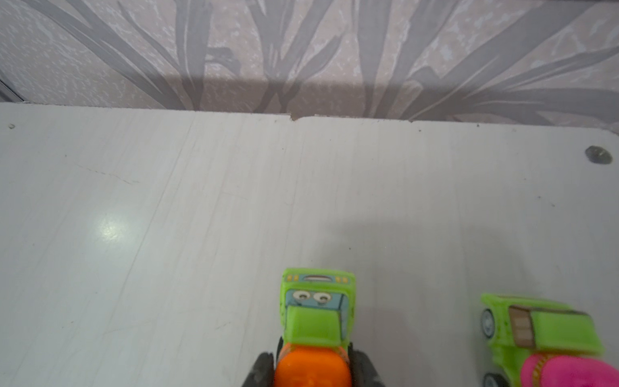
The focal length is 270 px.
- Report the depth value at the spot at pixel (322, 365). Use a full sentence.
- Measured from the camera, the spot at pixel (322, 365) is 7.4 cm away.
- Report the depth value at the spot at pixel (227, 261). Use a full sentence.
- Measured from the camera, the spot at pixel (227, 261) is 14.0 cm away.
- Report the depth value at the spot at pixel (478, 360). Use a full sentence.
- Measured from the camera, the spot at pixel (478, 360) is 11.0 cm away.
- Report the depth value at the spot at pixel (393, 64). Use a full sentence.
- Measured from the camera, the spot at pixel (393, 64) is 32.1 cm away.
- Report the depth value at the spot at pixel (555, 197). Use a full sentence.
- Measured from the camera, the spot at pixel (555, 197) is 14.3 cm away.
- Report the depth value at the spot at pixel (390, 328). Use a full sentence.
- Measured from the camera, the spot at pixel (390, 328) is 11.8 cm away.
